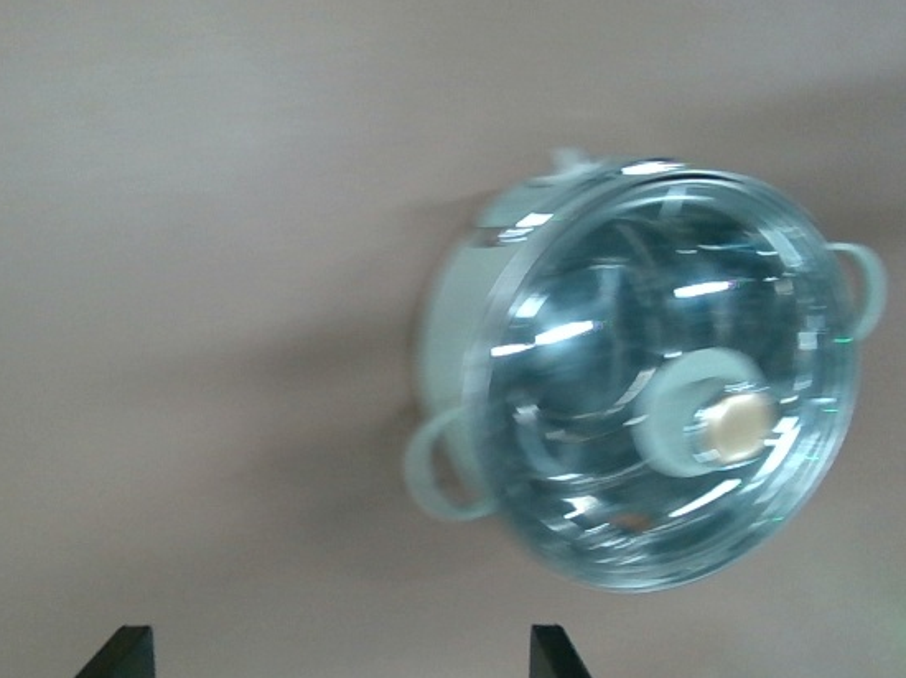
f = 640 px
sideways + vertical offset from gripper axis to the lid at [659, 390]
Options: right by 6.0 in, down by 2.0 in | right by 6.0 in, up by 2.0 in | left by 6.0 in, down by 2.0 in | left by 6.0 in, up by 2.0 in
right by 6.0 in, up by 2.0 in
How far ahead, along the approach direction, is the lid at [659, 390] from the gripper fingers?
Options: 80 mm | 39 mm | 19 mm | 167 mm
167 mm
